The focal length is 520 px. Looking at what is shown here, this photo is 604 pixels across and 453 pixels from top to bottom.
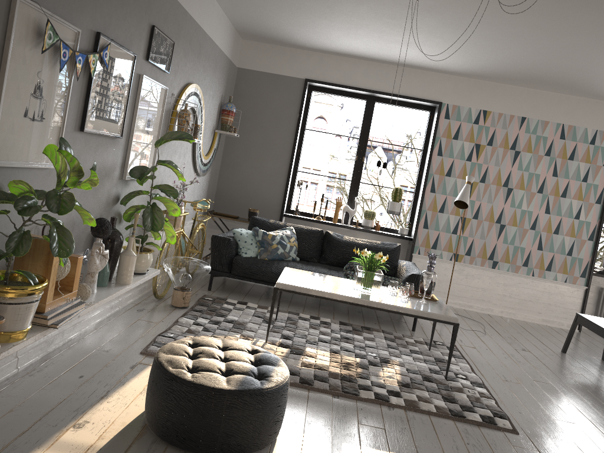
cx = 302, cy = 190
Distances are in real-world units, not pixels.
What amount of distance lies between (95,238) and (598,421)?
3.85 meters

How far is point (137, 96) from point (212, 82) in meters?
2.11

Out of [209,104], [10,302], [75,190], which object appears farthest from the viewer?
[209,104]

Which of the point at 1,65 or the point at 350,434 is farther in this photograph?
the point at 350,434

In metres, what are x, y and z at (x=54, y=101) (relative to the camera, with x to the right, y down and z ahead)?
(-1.33, -0.48, 2.80)

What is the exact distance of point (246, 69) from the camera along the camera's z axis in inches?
277

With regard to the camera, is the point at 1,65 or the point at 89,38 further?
the point at 89,38

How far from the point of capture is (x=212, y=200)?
7032 mm

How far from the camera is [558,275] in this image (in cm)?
683

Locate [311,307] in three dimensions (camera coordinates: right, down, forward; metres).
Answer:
(0.10, 1.24, 5.52)

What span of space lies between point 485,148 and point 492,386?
3.57m

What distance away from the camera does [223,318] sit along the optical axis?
4.51m

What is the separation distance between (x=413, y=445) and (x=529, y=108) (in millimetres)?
5172

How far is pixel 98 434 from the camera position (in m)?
2.47

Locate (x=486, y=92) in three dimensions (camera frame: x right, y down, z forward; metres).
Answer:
(2.41, -1.28, 6.83)

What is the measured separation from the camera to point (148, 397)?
259 cm

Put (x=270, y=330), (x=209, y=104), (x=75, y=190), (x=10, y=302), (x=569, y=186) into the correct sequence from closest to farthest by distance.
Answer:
1. (x=10, y=302)
2. (x=75, y=190)
3. (x=270, y=330)
4. (x=209, y=104)
5. (x=569, y=186)

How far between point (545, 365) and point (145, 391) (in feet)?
12.6

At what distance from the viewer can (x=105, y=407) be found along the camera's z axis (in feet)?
8.95

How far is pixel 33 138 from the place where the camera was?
8.79ft

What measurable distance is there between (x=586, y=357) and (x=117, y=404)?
4.94 metres

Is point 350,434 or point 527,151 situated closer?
point 350,434

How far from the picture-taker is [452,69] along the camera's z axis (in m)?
6.57
